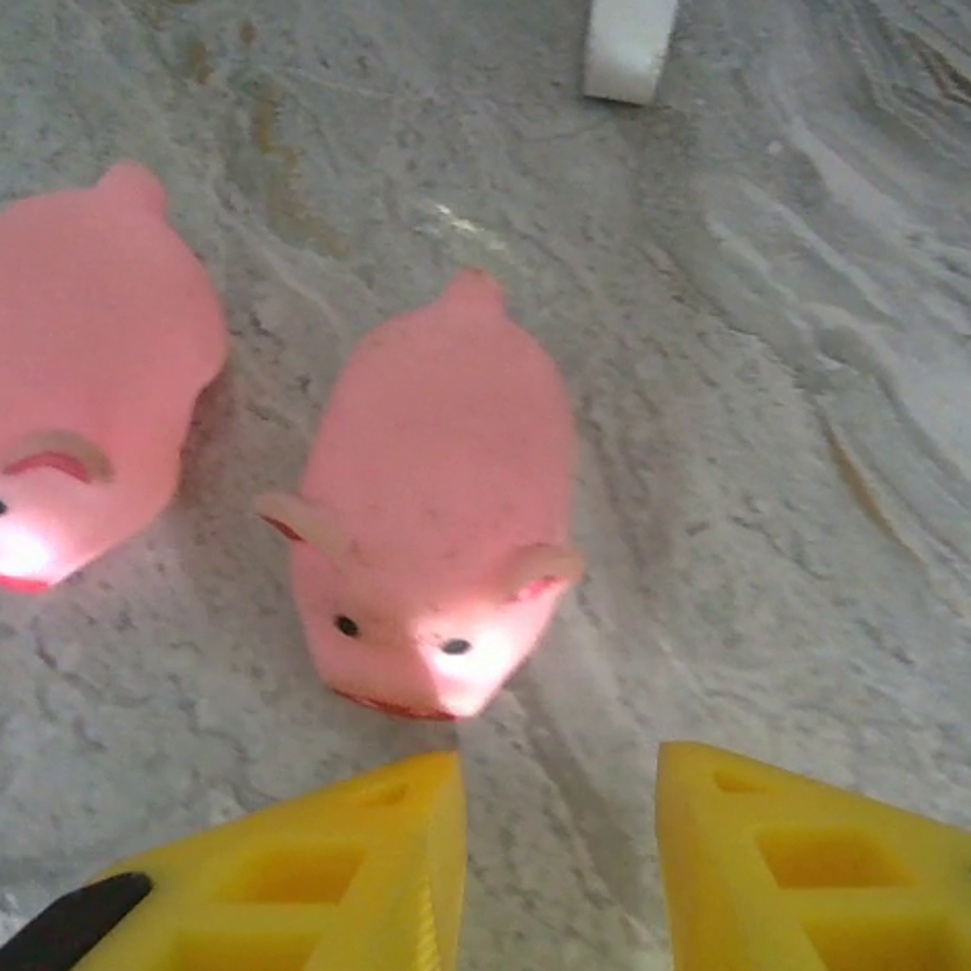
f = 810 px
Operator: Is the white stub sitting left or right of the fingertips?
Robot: right
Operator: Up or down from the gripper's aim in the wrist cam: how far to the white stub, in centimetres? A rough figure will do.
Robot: up: 8 cm
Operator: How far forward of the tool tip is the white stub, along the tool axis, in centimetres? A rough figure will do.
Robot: around 7 cm
